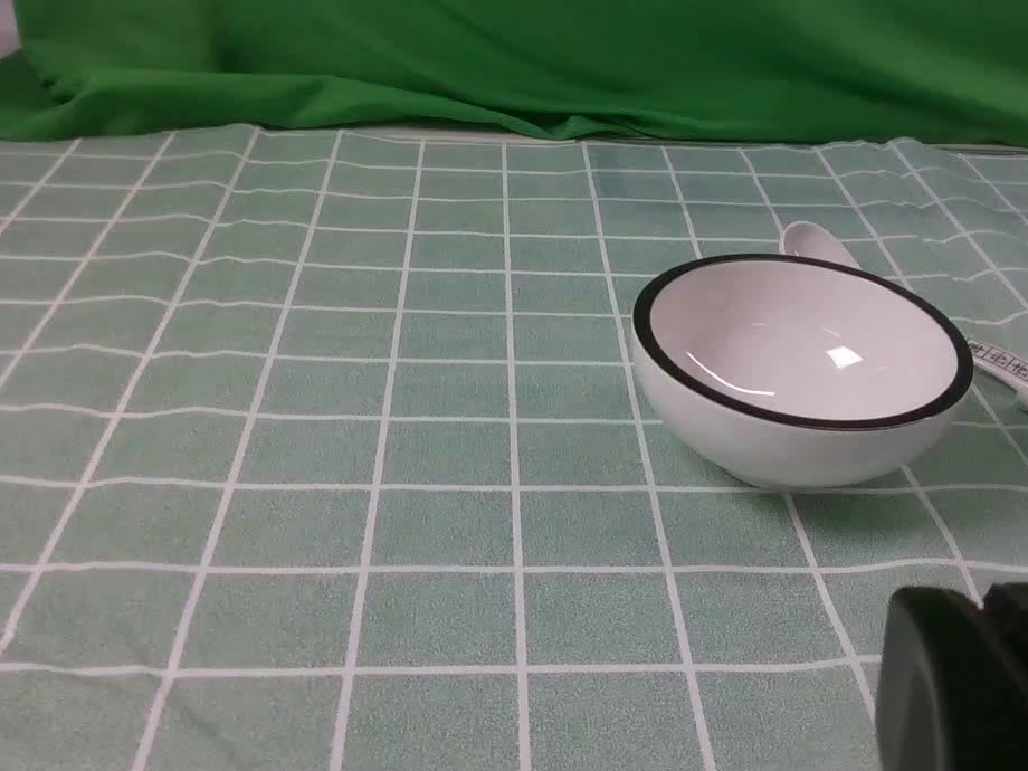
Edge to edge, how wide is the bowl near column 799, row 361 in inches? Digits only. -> 4.4
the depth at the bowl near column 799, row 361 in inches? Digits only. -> 15.3
